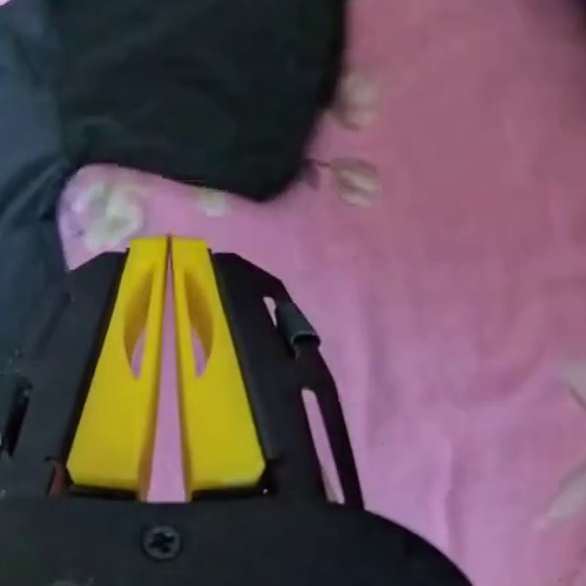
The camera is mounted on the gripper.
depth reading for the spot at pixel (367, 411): 201 mm.
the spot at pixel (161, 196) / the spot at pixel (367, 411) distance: 184 mm.
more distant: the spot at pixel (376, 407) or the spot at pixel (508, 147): The spot at pixel (376, 407).
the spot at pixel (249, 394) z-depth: 76 mm.
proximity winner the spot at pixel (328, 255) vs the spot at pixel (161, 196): The spot at pixel (328, 255).
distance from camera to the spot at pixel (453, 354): 185 mm.
